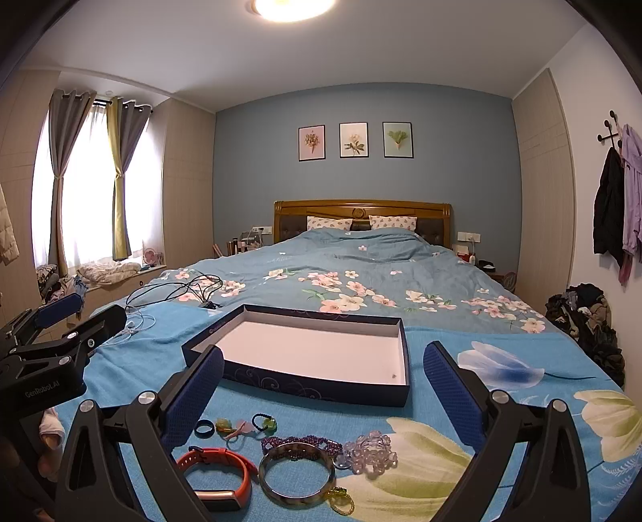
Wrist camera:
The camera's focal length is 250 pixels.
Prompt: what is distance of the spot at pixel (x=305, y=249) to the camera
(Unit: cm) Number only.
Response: 179.5

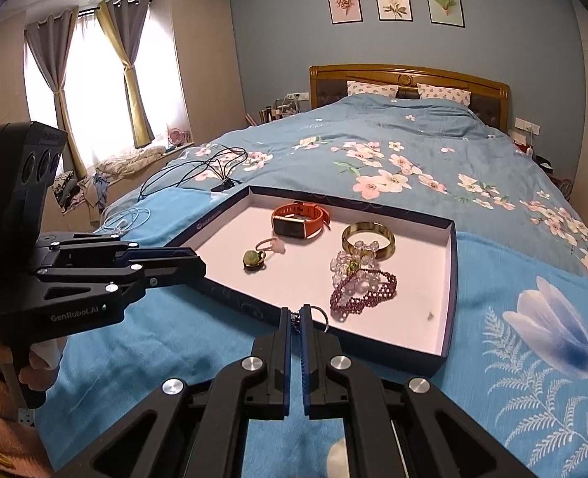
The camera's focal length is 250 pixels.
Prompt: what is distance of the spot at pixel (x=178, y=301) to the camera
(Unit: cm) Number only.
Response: 23.8

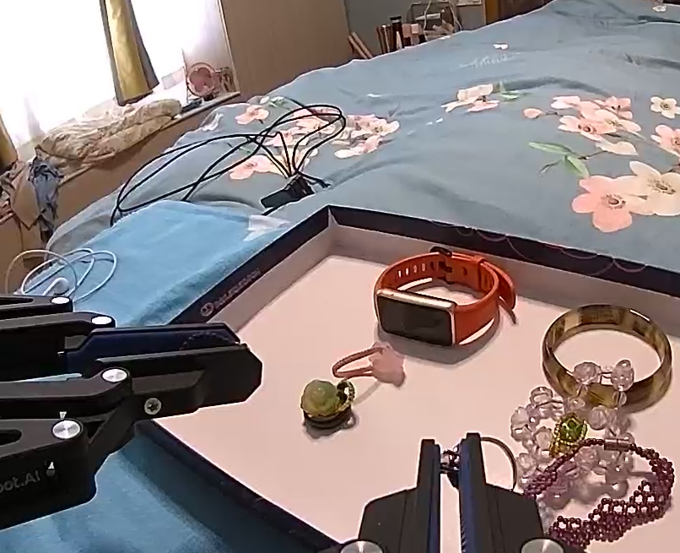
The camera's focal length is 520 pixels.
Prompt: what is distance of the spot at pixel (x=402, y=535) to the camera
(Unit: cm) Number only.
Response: 8.4

